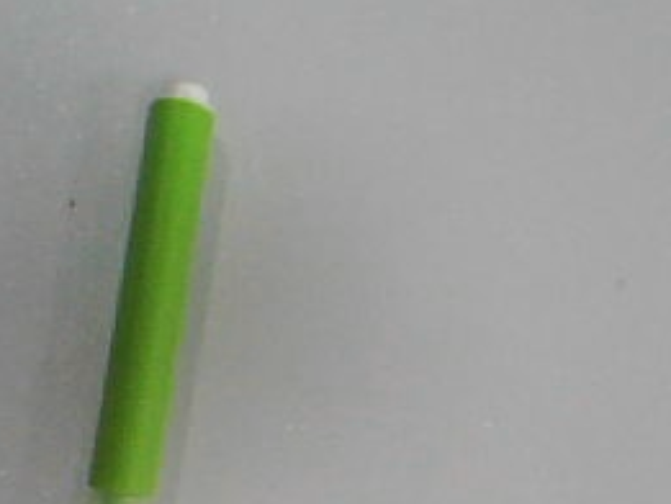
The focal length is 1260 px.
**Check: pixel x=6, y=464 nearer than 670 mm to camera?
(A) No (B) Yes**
(B)

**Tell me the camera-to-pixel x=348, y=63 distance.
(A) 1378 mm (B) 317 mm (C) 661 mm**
(B)

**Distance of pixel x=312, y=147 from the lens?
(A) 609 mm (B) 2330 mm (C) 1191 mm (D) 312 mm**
(D)

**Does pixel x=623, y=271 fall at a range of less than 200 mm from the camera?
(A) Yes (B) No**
(B)

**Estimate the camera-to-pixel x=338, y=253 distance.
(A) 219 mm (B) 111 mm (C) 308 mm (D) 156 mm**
(C)

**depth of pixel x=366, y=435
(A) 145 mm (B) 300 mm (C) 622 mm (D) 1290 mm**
(B)

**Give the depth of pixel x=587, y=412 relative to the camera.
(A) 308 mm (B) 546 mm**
(A)

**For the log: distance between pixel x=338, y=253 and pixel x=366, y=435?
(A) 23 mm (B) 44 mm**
(B)

